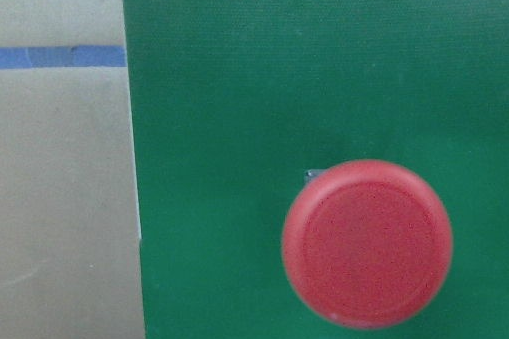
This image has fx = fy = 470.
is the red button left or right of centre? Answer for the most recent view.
Right.
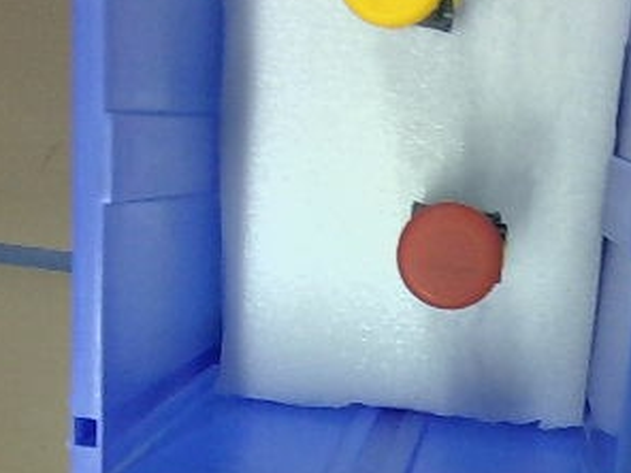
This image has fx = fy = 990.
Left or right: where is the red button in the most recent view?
Right.
